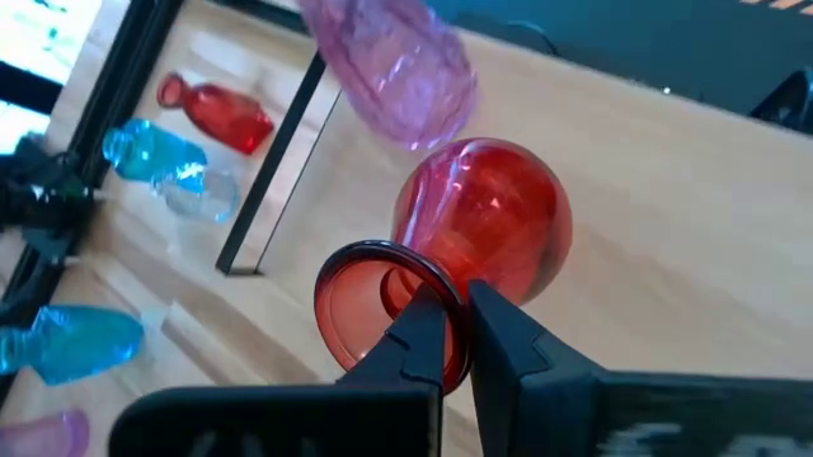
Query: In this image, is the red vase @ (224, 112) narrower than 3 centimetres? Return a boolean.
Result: False
